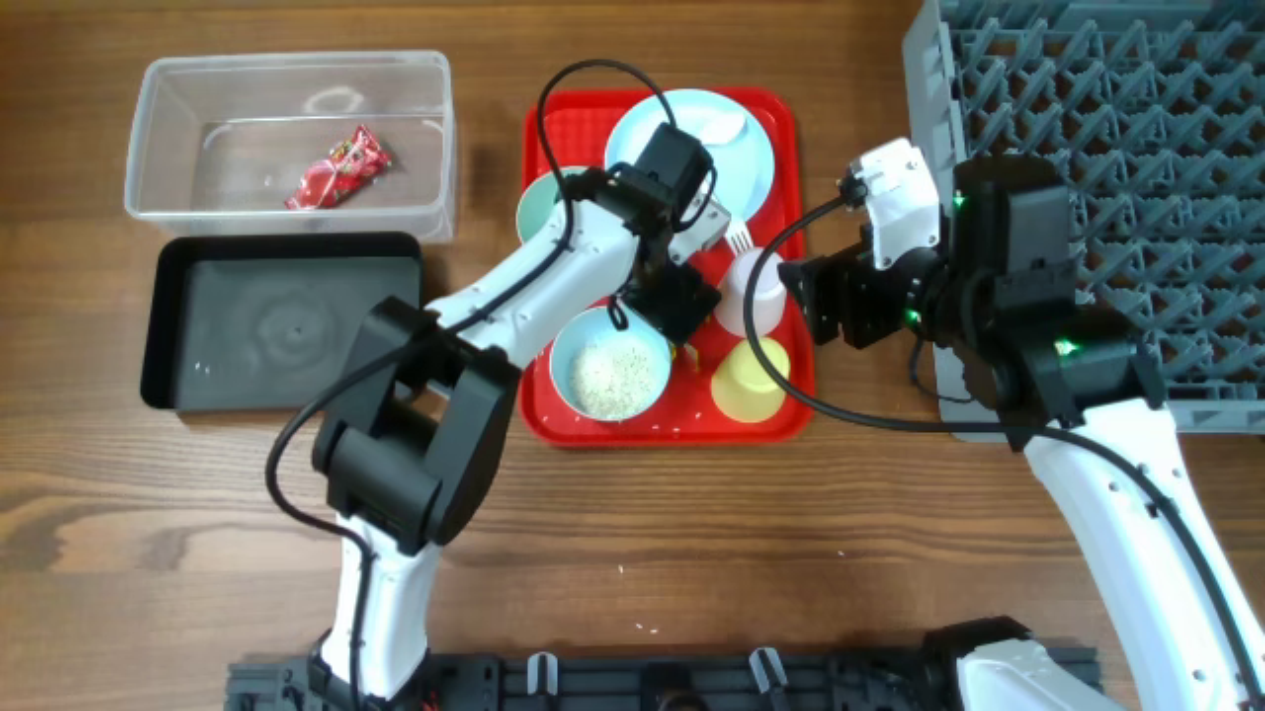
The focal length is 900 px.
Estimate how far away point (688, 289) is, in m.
0.823
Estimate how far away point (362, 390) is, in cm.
50.6
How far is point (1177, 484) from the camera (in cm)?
45.2
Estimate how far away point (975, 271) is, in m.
0.546
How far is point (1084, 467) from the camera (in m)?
0.462
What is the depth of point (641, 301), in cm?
82.9
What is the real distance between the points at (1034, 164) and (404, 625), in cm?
51.1
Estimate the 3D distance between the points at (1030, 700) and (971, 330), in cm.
25.4
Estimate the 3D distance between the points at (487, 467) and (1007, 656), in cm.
41.0
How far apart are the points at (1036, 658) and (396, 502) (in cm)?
46.5
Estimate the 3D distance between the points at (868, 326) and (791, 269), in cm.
7.6
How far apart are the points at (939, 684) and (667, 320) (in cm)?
37.4
